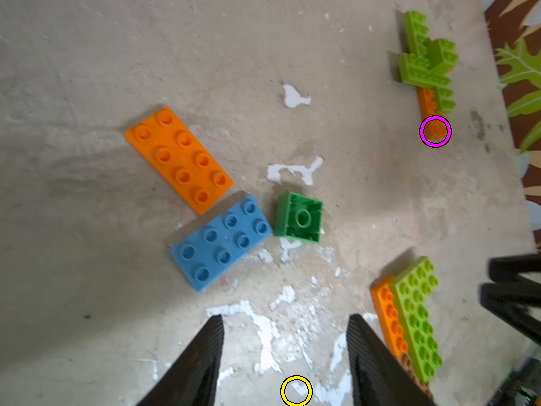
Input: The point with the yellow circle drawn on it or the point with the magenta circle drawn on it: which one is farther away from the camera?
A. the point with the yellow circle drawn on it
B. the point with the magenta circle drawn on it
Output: B
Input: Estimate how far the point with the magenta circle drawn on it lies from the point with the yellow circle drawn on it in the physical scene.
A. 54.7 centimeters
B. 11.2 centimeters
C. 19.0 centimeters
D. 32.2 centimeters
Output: D
